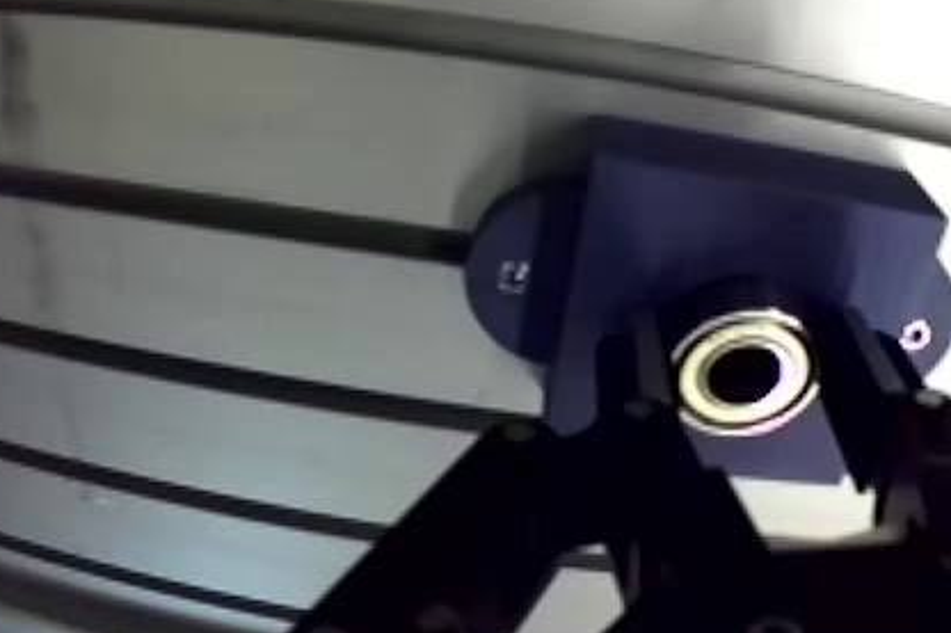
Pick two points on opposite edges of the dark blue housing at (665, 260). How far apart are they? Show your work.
Actual size ~ 10.6 cm
Edges: (467, 293), (943, 216)
Size in pixels = sqrt((943 - 467)**2 + (293 - 216)**2) = 482 px
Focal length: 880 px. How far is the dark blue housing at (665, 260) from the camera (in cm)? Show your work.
Distance = focal length * actual size / size in pixels = 880 * 10.6 / 482 = 19.4 cm
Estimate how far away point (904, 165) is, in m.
0.193
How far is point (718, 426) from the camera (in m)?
0.184
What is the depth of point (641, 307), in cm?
18.2
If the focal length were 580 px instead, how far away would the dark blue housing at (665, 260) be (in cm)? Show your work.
Distance = focal length * actual size / size in pixels = 580 * 10.6 / 482 = 12.8 cm
